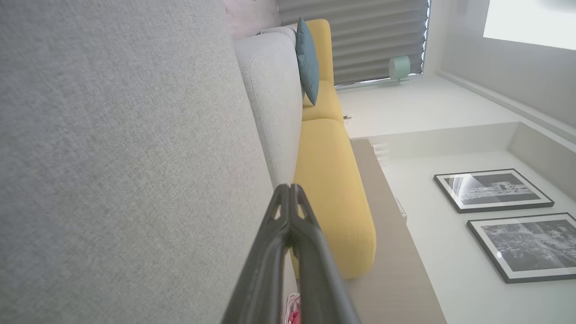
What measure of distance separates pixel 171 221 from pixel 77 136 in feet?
0.289

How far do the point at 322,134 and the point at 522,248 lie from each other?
130.1cm

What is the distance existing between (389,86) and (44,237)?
3701mm

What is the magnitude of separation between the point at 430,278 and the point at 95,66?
146.6 cm

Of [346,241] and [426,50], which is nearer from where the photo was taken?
[346,241]

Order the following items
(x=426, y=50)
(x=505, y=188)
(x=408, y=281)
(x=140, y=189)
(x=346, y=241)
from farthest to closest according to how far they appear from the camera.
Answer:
1. (x=426, y=50)
2. (x=505, y=188)
3. (x=408, y=281)
4. (x=346, y=241)
5. (x=140, y=189)

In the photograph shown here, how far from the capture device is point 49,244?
102mm

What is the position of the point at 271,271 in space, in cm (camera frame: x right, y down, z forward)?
(-0.5, 2.9, 6.3)

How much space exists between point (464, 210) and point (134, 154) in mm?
1846

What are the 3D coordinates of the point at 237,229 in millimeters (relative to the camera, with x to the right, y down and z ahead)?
(-66, 75, 287)

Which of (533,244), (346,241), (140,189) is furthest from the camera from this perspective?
(533,244)

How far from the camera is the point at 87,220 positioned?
11.9 cm

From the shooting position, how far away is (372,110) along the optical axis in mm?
2490

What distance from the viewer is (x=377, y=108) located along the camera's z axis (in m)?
2.532

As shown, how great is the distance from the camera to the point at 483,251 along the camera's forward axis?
1.193 metres

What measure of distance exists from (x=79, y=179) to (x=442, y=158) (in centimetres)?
242.7

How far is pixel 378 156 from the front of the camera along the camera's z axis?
1994mm

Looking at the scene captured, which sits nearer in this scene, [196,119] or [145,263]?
[145,263]

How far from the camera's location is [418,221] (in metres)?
1.452

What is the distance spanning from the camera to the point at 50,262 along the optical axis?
0.102 metres

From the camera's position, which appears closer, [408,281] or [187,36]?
[187,36]

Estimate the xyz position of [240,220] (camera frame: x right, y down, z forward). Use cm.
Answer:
(-6.4, 6.6, 29.7)

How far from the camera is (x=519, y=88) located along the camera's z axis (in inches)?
79.11
